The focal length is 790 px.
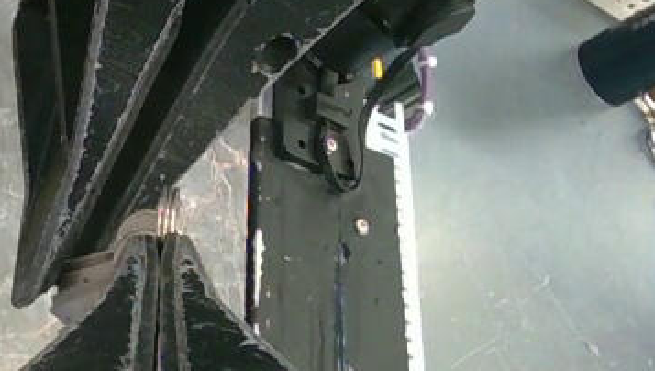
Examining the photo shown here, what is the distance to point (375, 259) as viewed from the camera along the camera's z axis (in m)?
0.517

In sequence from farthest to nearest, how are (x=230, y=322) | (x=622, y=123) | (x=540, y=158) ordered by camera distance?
(x=622, y=123) > (x=540, y=158) > (x=230, y=322)

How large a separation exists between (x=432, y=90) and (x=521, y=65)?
0.446 feet

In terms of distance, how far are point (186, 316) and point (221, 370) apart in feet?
0.058

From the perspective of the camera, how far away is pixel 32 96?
0.192 m

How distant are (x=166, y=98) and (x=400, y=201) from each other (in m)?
0.399

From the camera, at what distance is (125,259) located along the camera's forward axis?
0.125 metres

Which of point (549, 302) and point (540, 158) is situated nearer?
point (549, 302)

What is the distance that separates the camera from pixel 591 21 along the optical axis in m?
0.854

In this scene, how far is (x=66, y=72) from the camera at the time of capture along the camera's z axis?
0.572ft

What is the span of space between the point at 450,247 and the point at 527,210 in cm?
10.4

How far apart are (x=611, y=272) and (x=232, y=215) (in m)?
0.370

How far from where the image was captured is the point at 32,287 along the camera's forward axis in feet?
0.563

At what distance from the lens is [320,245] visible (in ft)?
1.613

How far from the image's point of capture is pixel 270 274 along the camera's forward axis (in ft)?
1.508

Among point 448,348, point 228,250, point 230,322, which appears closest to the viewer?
point 230,322

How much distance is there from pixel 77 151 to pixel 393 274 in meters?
0.380

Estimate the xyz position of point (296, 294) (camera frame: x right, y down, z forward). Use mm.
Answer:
(-20, 63, 467)

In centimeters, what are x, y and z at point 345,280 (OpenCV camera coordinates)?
(0.9, 5.7, 49.4)

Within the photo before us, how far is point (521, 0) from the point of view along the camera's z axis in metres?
0.779

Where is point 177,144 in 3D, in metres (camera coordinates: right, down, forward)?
(-0.033, -0.009, 0.168)

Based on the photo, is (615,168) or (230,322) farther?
(615,168)
